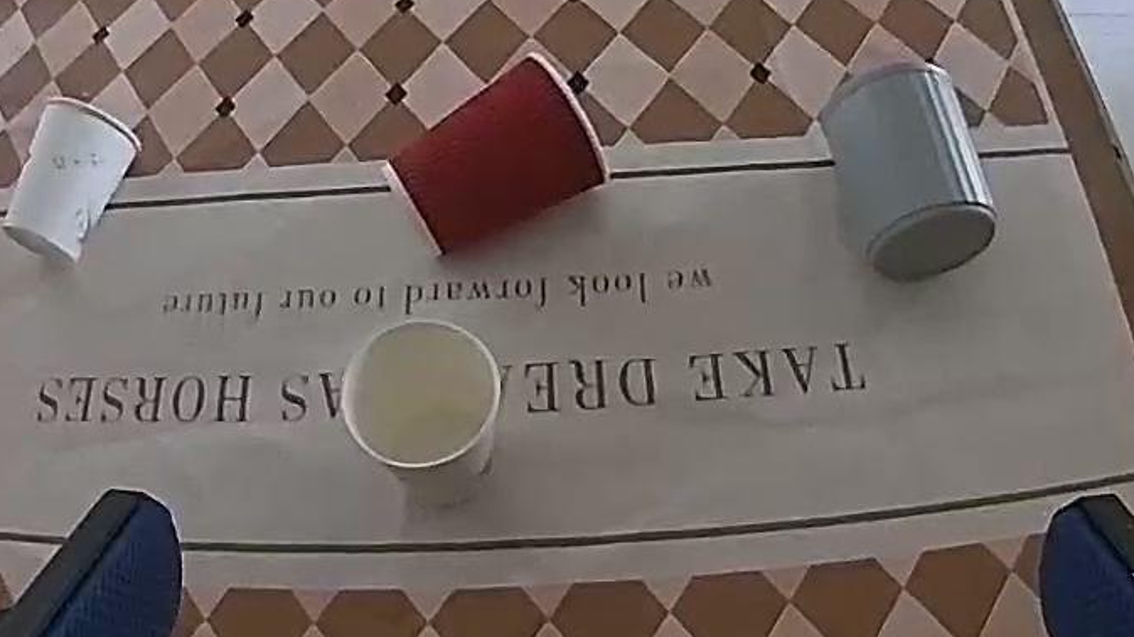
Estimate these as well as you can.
If the picture were reflected across its vertical centre line, is the red ribbed cup @ x=501, y=157 then to the right or left of the grey cup @ x=907, y=165?
Answer: right
Which side of the white paper cup @ x=423, y=403 would I tap, right or left as seen in the image, to move it closer to the grey cup @ x=907, y=165?
Answer: left
